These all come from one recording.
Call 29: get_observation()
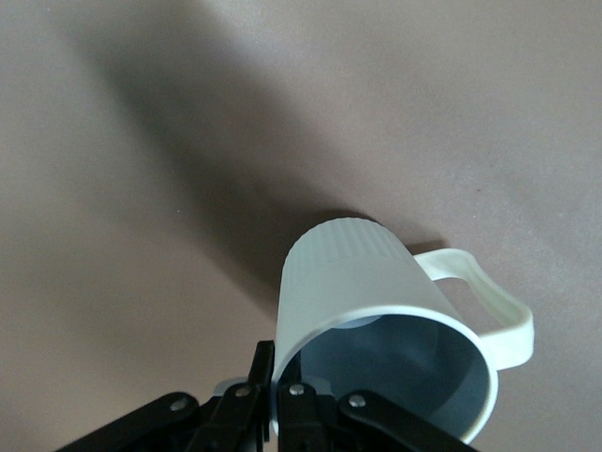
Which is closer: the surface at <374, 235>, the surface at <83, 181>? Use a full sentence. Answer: Of the surface at <374, 235> and the surface at <83, 181>, the one in front from the camera's view is the surface at <374, 235>.
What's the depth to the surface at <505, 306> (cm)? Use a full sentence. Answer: Relative to the camera, the surface at <505, 306> sits at a depth of 19.4 centimetres.
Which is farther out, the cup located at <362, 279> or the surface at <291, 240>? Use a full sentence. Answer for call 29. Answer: Comparing the cup located at <362, 279> with the surface at <291, 240>, the object at greater depth is the surface at <291, 240>.
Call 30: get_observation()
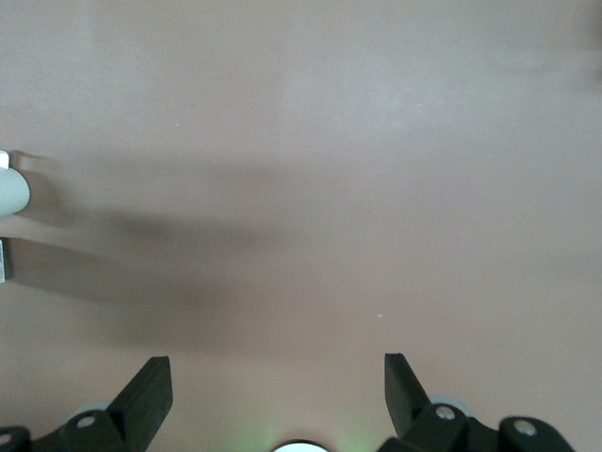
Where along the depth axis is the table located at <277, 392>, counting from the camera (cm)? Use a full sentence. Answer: Measured from the camera, the table located at <277, 392> is 66.5 centimetres away.
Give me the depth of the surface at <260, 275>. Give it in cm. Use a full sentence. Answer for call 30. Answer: By my estimate, the surface at <260, 275> is 60.4 centimetres from the camera.
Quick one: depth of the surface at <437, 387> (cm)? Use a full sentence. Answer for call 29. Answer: The camera sees the surface at <437, 387> at a depth of 15.8 centimetres.
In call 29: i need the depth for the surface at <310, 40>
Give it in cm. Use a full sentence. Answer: Relative to the camera, the surface at <310, 40> sits at a depth of 20.6 centimetres.
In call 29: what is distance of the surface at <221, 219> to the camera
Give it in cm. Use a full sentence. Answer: Measured from the camera, the surface at <221, 219> is 23.7 centimetres away.
